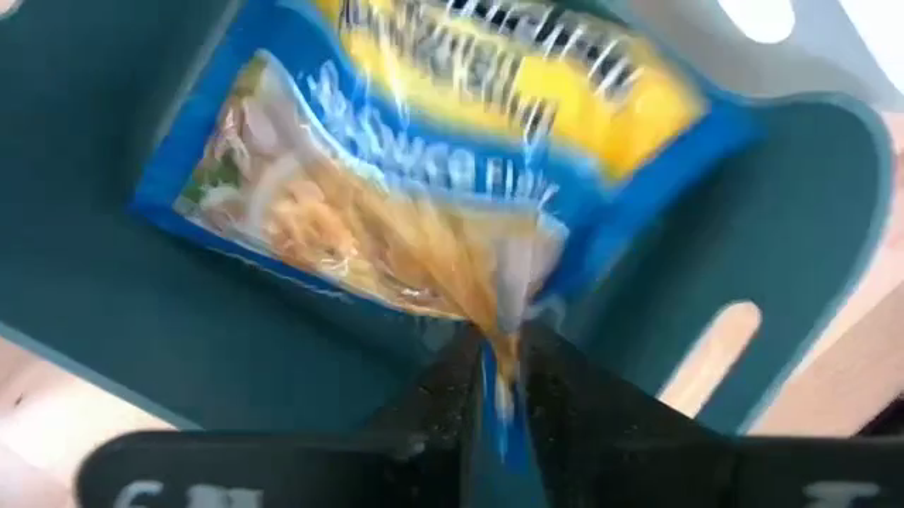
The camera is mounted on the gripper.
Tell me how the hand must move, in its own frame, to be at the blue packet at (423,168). 1.9 centimetres to the left / 3.5 centimetres up / 3.3 centimetres forward
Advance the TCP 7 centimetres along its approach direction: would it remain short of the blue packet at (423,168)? No
